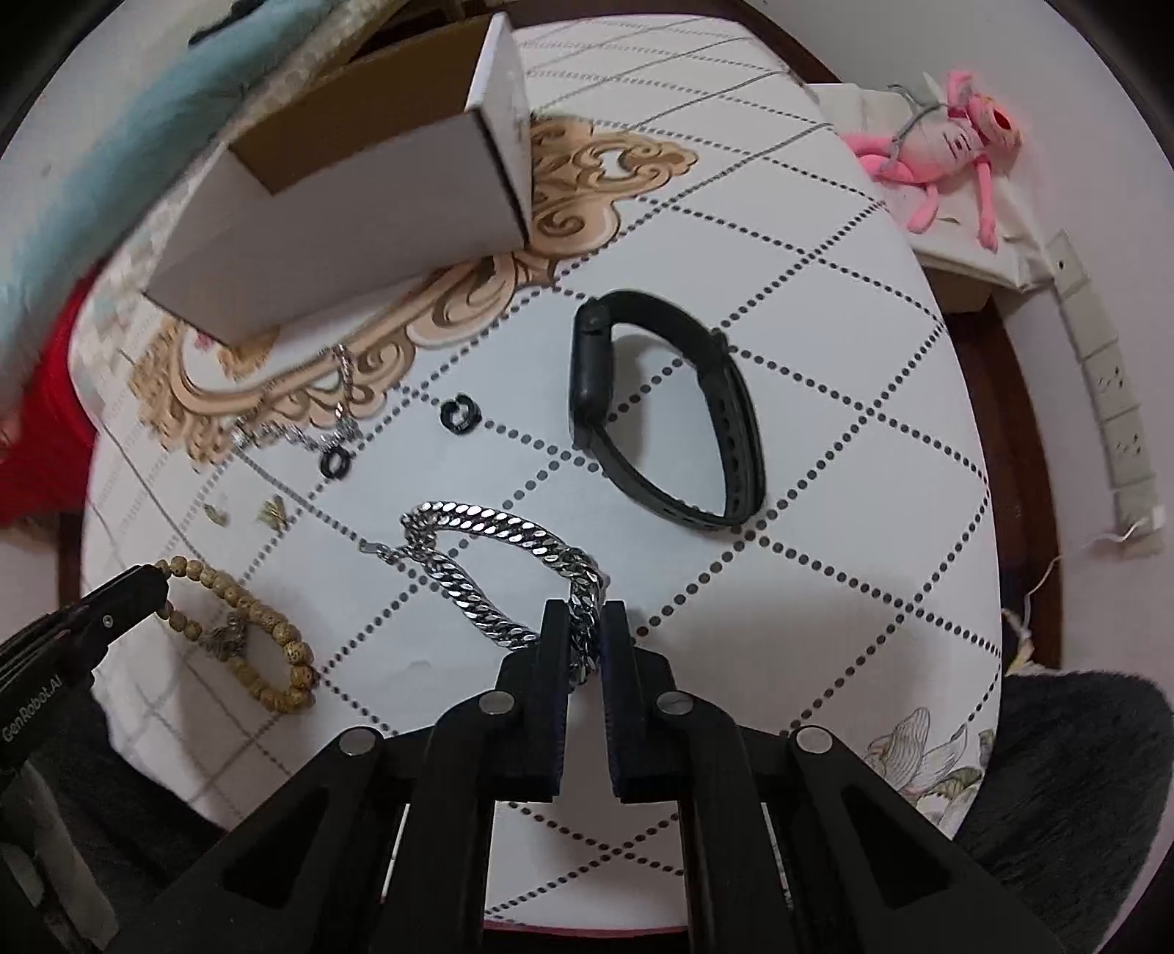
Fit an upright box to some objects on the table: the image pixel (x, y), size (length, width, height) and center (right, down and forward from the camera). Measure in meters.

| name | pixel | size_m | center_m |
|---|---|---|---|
| black fitness band | [728, 401] | [0.067, 0.052, 0.031] | [0.023, -0.021, 0.126] |

